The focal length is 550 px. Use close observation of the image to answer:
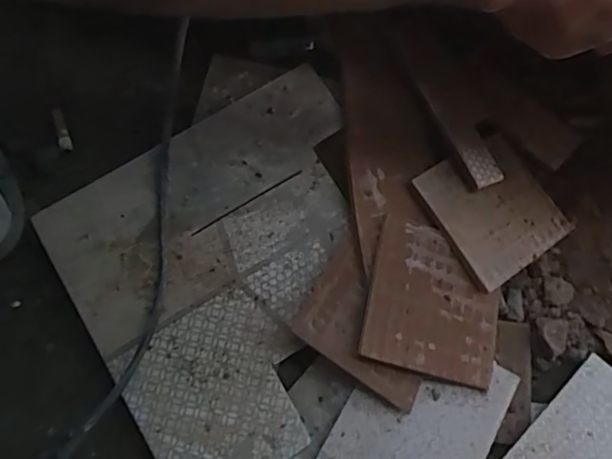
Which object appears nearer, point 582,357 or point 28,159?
point 582,357

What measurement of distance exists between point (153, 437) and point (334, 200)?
0.695ft

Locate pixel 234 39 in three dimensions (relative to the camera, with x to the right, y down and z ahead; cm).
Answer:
(-5.8, -15.6, 44.9)

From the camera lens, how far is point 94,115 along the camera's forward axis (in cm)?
44.6

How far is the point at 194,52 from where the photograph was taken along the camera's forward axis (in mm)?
452

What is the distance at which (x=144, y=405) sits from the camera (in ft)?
1.25

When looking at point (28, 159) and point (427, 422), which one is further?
point (28, 159)

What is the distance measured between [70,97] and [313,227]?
0.758 feet

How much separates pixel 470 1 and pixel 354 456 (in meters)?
0.29

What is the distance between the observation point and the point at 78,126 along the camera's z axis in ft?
1.46

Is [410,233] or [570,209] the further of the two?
[570,209]

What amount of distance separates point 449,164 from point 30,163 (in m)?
0.33

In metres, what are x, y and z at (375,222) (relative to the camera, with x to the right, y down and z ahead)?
(0.050, -0.005, 0.392)

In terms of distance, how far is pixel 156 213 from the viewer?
1.334 feet

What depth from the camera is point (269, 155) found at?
0.42 m

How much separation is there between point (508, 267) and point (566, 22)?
0.618 ft

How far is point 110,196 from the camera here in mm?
420

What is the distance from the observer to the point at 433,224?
1.331 ft

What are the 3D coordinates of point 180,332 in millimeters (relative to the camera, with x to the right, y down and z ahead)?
(-90, 74, 392)

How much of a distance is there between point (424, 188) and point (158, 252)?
20.2cm

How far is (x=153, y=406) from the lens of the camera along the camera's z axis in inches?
15.02
